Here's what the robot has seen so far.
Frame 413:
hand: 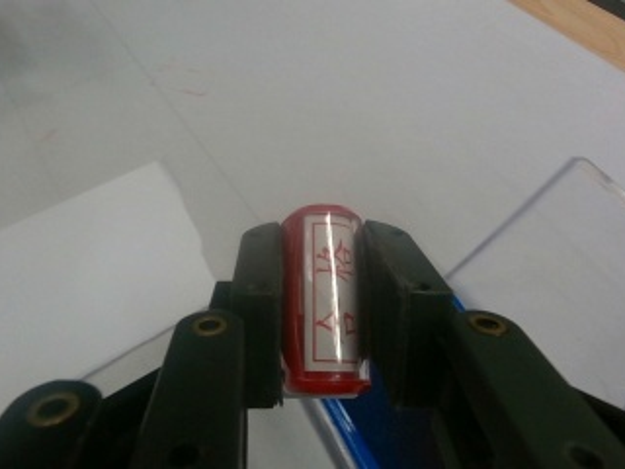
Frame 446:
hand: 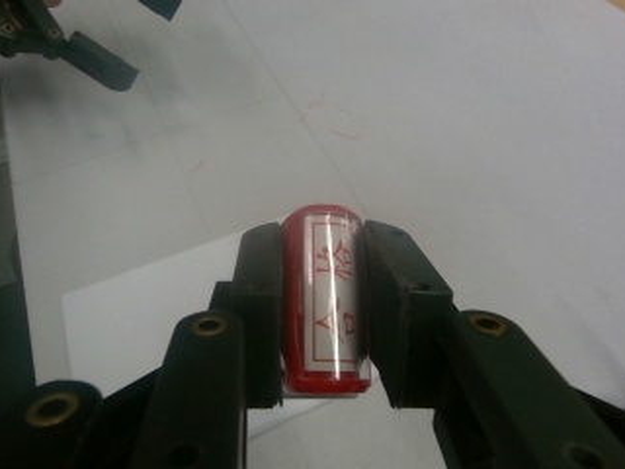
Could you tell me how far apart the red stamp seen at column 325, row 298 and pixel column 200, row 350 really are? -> 0.033 m
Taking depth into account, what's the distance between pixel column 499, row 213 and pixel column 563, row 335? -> Around 0.076 m.
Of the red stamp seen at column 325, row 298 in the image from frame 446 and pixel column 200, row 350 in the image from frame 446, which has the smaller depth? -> Closer: pixel column 200, row 350 in the image from frame 446
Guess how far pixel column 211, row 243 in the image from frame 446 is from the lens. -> 0.246 m or so.
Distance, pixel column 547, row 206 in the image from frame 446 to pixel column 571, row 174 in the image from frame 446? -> Roughly 0.033 m.
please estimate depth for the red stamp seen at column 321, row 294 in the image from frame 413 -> Roughly 0.089 m from the viewpoint.
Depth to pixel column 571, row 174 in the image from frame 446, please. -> Roughly 0.279 m from the viewpoint.
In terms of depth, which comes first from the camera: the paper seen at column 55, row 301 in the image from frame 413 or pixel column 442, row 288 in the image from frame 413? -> Pixel column 442, row 288 in the image from frame 413 is closest.
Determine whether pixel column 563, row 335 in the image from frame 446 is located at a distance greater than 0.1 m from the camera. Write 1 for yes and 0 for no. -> 1
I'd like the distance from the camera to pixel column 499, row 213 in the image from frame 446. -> 0.262 m from the camera.
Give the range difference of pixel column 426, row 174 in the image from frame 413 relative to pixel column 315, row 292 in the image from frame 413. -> Depth difference is 0.183 m.
